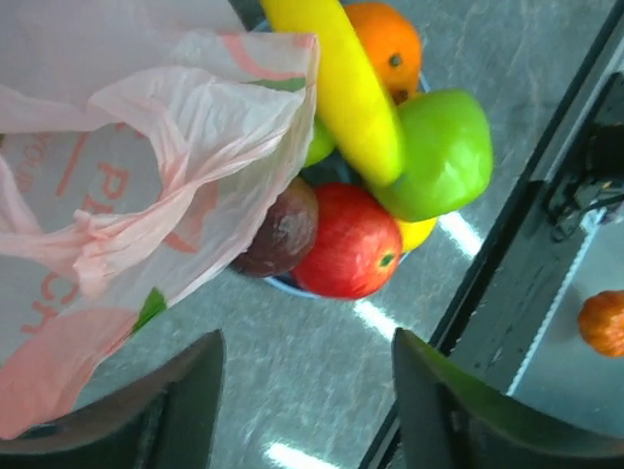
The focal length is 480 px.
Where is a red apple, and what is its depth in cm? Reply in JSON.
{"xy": [351, 260], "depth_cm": 28.9}
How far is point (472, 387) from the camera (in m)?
0.10
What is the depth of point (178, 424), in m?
0.10
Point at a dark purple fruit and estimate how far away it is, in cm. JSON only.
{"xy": [285, 237], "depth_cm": 25.5}
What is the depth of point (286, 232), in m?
0.25
